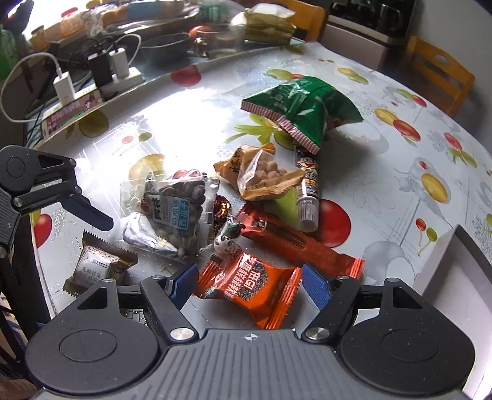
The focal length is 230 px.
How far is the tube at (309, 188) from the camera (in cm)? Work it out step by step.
True span ≈ 2.2 cm
Edges: (297, 189), (319, 188)
Span in pixels = √((319 - 297)² + (189 - 188)²) = 22 px
Distance from the camera = focal length × true span / span in pixels = 230 × 2.2 / 22 = 23.0 cm
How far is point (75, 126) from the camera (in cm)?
25.4
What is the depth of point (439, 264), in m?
0.185
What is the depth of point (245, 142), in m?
0.279
